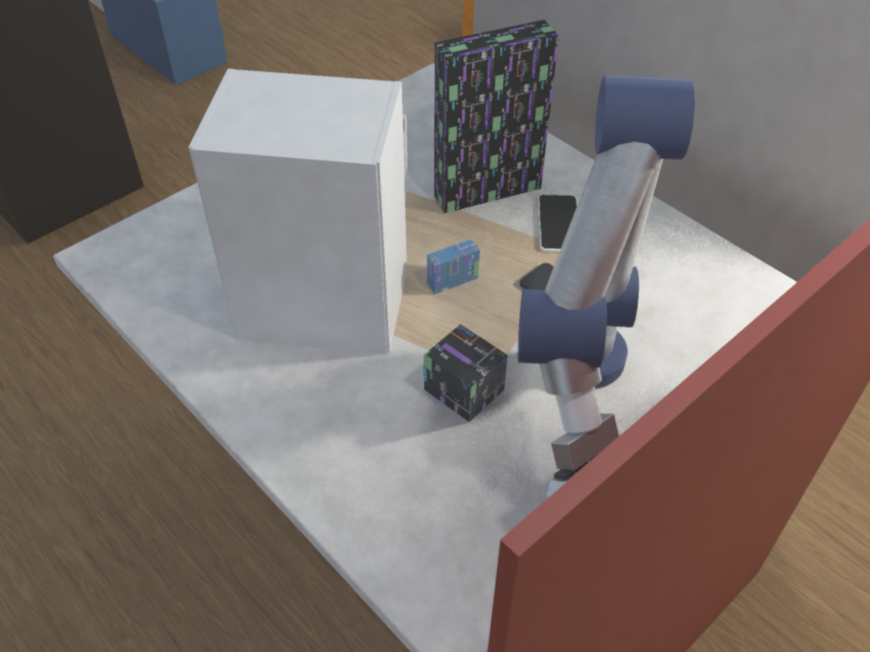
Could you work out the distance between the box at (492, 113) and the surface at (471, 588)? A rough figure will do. 76 centimeters
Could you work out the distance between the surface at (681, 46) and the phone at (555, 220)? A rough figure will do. 38 centimeters
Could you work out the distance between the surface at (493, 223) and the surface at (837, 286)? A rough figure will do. 75 centimeters
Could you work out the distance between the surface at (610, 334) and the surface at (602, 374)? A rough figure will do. 7 centimeters
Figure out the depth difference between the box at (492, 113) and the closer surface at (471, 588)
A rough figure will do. It's 35 centimeters farther away.
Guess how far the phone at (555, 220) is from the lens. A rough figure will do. I'd say 159 centimeters.
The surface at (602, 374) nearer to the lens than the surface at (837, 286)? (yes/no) No
